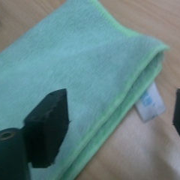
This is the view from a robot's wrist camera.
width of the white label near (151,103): 2 centimeters
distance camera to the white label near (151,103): 13 centimeters
